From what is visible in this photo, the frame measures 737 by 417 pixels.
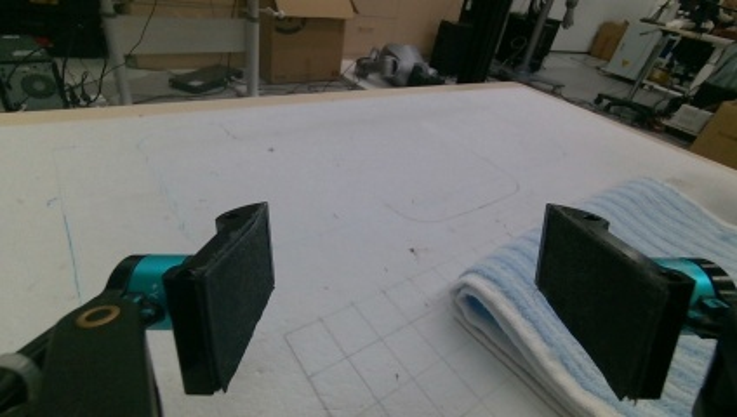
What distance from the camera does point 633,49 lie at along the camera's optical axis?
346.0 cm

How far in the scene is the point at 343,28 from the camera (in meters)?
2.374

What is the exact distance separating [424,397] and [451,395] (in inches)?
0.48

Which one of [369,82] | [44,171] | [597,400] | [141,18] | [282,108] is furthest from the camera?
[369,82]

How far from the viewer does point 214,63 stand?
7.262 feet

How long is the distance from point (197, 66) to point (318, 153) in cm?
225.0

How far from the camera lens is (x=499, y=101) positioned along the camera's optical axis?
56.5 centimetres

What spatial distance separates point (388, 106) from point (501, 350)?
33.5 centimetres

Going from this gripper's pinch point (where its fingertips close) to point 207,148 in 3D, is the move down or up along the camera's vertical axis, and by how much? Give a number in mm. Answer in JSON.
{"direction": "up", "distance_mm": 56}

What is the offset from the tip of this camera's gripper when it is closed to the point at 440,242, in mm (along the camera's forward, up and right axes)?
(140, -15, 39)

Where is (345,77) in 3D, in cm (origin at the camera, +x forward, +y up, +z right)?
(256.5, 89.4, -16.2)

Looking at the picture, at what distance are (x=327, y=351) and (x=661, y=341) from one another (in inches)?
5.31

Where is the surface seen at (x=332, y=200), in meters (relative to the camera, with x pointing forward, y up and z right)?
(0.271, 0.006, -0.026)

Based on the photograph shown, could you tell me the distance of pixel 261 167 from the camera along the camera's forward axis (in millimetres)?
292

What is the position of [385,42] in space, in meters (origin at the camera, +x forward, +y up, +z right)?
(2.828, 1.248, 0.122)

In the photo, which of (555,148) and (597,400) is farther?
(555,148)

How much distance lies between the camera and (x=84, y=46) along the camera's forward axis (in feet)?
6.486

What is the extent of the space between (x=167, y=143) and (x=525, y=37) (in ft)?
11.681

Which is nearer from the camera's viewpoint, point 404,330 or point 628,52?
point 404,330

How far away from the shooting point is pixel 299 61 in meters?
2.340

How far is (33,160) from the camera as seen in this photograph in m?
0.252

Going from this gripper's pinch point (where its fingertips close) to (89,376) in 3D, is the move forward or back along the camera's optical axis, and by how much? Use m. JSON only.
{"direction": "back", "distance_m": 0.064}

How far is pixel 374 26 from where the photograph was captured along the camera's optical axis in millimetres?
2715

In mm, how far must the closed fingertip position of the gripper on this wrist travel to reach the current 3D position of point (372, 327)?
90

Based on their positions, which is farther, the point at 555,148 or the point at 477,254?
the point at 555,148

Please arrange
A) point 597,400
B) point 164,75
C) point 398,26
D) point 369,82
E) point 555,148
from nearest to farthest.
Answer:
point 597,400, point 555,148, point 164,75, point 369,82, point 398,26

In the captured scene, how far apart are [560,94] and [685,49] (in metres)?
1.171
